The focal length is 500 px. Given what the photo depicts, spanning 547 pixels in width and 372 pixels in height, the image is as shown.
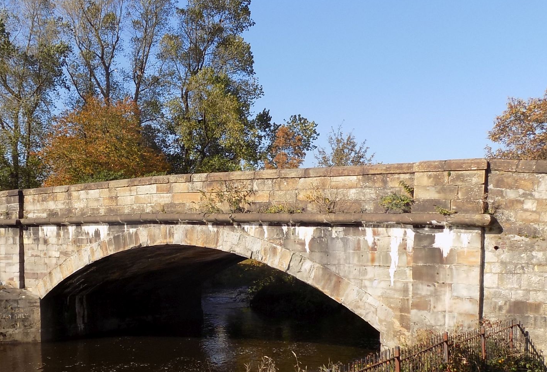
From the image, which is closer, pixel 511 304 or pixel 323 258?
pixel 511 304

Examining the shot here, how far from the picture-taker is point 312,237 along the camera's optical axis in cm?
861

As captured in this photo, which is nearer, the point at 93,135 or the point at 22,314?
the point at 22,314

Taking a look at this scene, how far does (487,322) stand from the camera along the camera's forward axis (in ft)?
23.0

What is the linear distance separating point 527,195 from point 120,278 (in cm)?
1143

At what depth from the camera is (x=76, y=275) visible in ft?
41.7

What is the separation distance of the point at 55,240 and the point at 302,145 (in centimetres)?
1303

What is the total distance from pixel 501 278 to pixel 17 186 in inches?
965

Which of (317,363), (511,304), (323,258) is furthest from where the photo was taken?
(317,363)

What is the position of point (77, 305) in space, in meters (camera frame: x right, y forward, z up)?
(-5.76, 14.35, -3.52)

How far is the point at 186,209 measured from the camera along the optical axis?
10323 mm

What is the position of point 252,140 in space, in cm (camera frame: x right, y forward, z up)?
(-95, 2235, 201)

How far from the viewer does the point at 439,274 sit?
746cm

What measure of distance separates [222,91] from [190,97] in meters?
3.44

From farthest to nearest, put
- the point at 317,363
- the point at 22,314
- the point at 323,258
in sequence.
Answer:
1. the point at 22,314
2. the point at 317,363
3. the point at 323,258

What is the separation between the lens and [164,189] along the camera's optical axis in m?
10.7

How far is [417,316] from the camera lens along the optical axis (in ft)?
25.1

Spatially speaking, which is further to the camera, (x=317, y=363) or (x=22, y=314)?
(x=22, y=314)

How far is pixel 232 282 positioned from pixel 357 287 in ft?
62.8

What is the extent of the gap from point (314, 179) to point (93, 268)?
7045 mm

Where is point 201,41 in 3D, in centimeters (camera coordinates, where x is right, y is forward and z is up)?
(-377, 2650, 750)

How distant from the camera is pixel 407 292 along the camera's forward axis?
7748 mm

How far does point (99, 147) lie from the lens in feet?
67.0
